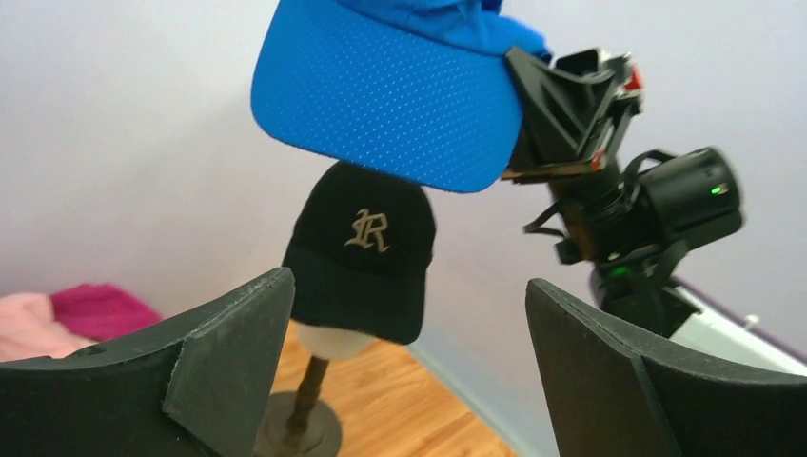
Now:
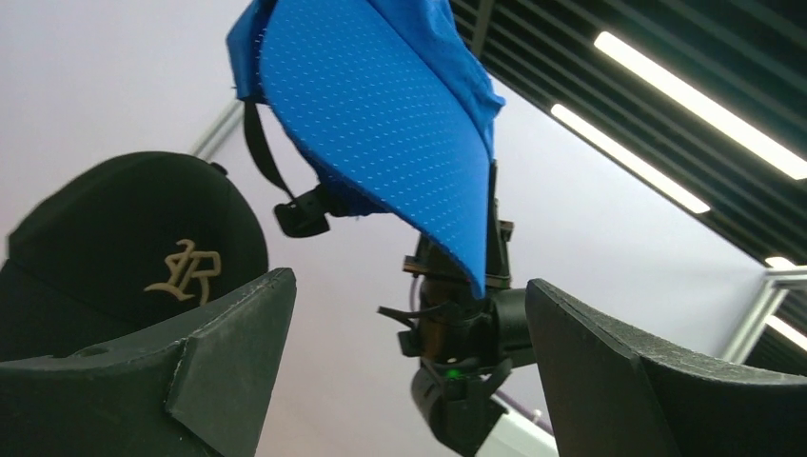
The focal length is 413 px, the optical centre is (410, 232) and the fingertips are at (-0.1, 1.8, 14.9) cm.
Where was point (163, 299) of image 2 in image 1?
[355, 249]
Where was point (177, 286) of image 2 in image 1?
[362, 239]
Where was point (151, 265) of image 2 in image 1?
[346, 229]
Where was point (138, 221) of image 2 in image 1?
[336, 204]
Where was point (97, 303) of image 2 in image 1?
[325, 254]
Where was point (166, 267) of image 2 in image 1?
[353, 229]
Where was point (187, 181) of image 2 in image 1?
[357, 174]
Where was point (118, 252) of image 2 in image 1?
[330, 224]
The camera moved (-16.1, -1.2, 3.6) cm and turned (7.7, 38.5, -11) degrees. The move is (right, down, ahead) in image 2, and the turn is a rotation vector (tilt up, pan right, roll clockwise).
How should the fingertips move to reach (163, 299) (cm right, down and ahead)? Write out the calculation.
Match in image 1: (355, 249)
Lens distortion: small
Without the rotation = (355, 249) rotated by (-7.7, -38.5, 11) degrees = (-33, 276)
Parallax in x = -33 − 163 = -196 px
Pixels from centre = -33 − 410 = -443 px
Depth = (focal length × move right − pixels from centre × move ahead) / parallax = (413 × (-16.1) − (-443) × 3.6) / (-196) = (-6649.3 − (-1594.8)) / (-196) = -5054.5 / (-196) = 25.8 cm
Right of the camera ≈ -15.7 cm
Down from the camera ≈ 4.2 cm
From the fingertips = (right, down, depth) − fingertips = (-15.7, 4.2, 25.8) − (-0.1, 1.8, 14.9) = (-15.6, 2.4, 10.9) cm
Between the fingers? no
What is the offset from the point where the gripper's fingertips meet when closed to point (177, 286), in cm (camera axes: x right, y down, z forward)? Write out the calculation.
Match in image 1: (362, 239)
Lens distortion: small
Without the rotation = (362, 239) rotated by (-7.7, -38.5, 11) degrees = (-14, 263)
Parallax in x = -14 − 177 = -191 px
Pixels from centre = -14 − 410 = -424 px
Depth = (focal length × move right − pixels from centre × move ahead) / parallax = (413 × (-16.1) − (-424) × 3.6) / (-191) = (-6649.3 − (-1526.4)) / (-191) = -5122.9 / (-191) = 26.8 cm
Right of the camera ≈ -15.3 cm
Down from the camera ≈ 3.5 cm
From the fingertips = (right, down, depth) − fingertips = (-15.3, 3.5, 26.8) − (-0.1, 1.8, 14.9) = (-15.2, 1.7, 11.9) cm
Between the fingers? no
